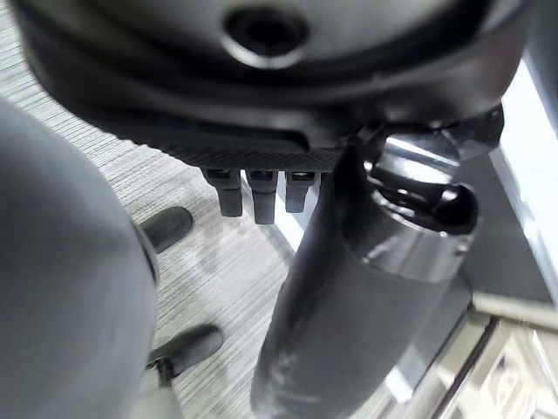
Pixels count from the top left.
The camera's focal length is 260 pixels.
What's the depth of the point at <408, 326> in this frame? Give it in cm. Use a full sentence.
Measured from the camera, the point at <408, 326> is 6.9 cm away.
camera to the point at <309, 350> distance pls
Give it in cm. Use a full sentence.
Relative to the camera, the point at <309, 350> sits at a depth of 7.9 cm.
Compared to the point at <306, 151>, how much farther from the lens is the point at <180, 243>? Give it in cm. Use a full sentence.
The extra depth of the point at <180, 243> over the point at <306, 151> is 52.0 cm.
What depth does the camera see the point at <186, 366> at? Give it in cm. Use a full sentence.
Judging by eye, the point at <186, 366> is 52.0 cm from the camera.
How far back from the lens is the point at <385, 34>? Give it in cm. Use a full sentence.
The distance between the lens and the point at <385, 34> is 4.4 cm.
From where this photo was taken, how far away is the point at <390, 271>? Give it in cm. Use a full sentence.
The distance between the lens and the point at <390, 271> is 5.9 cm.
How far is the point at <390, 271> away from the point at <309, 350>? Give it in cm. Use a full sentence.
The direct distance between the point at <390, 271> and the point at <309, 350> works out to 3.8 cm.
